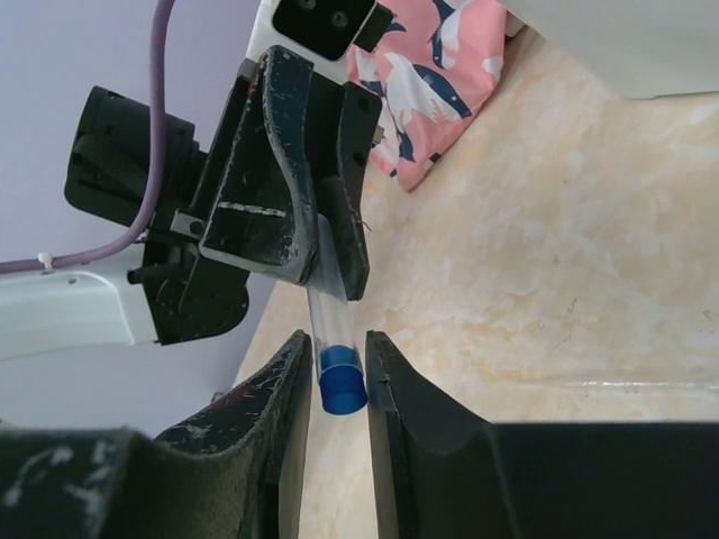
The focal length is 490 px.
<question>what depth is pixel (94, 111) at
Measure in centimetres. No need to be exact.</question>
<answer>roughly 27 centimetres</answer>
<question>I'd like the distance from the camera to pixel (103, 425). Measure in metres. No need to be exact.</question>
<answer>roughly 0.73 metres</answer>
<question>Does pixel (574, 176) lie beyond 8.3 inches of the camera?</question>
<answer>yes</answer>
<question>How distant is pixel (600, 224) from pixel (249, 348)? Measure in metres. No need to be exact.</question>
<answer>roughly 0.56 metres</answer>
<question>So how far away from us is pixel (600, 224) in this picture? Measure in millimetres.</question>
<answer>roughly 324 millimetres</answer>
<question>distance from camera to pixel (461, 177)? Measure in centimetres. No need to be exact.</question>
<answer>roughly 46 centimetres</answer>
